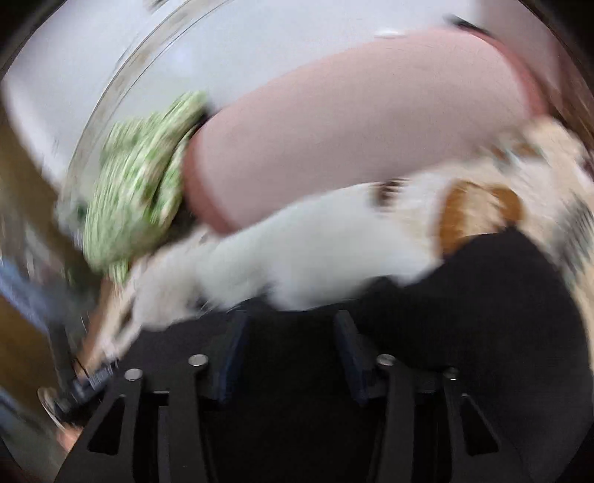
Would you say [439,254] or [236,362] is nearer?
[236,362]

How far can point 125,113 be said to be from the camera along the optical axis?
0.502m

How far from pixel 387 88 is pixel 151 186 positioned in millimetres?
425

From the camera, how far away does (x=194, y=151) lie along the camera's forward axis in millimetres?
395

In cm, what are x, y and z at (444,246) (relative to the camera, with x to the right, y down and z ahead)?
(14.8, -1.0, 18.9)

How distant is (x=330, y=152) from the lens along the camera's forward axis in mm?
302

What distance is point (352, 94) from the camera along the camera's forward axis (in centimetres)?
25.9

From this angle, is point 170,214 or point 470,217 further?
point 170,214

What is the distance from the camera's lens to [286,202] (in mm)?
363

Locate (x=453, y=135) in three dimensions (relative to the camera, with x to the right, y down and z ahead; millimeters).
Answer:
(235, -177, 239)

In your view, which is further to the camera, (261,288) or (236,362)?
(261,288)

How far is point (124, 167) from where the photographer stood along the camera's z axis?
1.114 feet

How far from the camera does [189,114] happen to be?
1.397 feet

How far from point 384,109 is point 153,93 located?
661 mm

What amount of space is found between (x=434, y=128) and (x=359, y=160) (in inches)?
5.08

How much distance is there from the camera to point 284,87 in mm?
305

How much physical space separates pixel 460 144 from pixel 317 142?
0.735 feet
